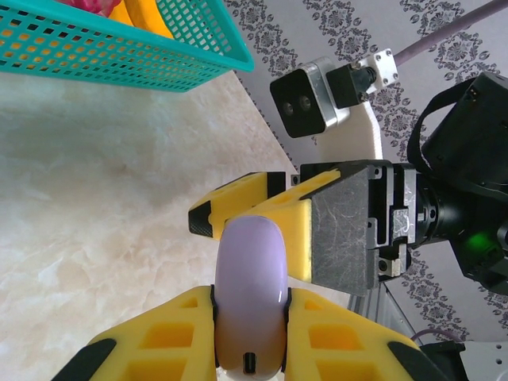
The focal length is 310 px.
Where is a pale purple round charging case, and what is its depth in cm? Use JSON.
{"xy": [250, 278], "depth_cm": 8.0}
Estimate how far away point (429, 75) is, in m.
0.564
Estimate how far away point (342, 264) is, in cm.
13.8
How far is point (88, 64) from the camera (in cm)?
28.7
